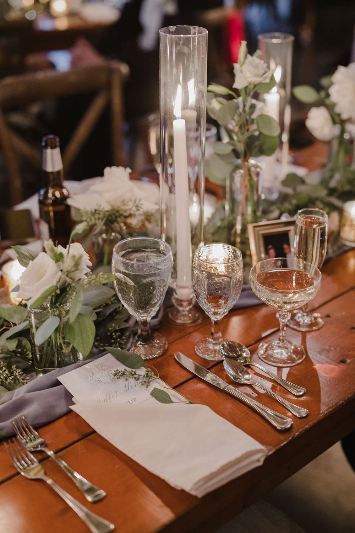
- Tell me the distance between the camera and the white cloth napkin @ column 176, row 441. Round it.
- 98 centimeters
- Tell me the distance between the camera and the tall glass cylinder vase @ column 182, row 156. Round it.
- 117 centimeters
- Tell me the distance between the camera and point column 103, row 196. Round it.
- 128 centimeters
